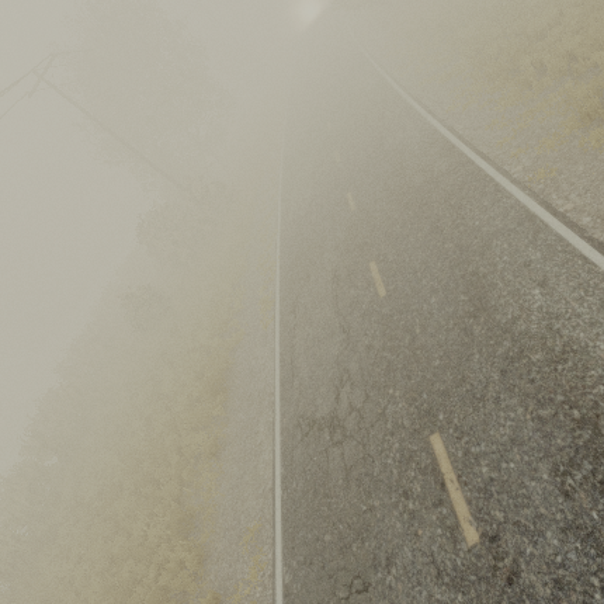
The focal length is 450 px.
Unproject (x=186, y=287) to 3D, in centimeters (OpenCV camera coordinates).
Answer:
(-602, -77, 2403)

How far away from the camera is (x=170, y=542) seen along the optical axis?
11225 millimetres

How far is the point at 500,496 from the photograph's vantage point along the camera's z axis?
573 centimetres

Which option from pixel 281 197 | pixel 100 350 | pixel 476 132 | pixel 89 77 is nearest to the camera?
pixel 476 132

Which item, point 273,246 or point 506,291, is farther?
point 273,246

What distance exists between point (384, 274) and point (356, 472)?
5.00 meters

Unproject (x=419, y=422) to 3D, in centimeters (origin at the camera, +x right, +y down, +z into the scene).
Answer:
(199, 202, 744)

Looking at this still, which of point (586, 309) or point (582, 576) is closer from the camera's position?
point (582, 576)

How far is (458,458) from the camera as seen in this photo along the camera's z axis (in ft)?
21.3

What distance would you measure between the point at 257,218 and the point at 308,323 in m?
12.3

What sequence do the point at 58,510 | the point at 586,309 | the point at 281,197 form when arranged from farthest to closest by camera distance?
the point at 281,197 > the point at 58,510 > the point at 586,309

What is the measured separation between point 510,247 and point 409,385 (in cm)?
334

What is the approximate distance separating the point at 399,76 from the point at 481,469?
65.1ft

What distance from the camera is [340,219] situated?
1499 centimetres

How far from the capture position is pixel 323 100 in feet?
92.4

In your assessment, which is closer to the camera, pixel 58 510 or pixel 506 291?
pixel 506 291

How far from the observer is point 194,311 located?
2064 cm

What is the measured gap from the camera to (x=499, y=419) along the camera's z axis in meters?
6.42

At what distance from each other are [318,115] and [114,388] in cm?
1862

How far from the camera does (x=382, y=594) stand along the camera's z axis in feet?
20.0

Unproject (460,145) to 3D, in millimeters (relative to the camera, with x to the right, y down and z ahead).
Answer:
(4505, -4441, 12571)

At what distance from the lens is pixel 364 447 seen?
8008 millimetres
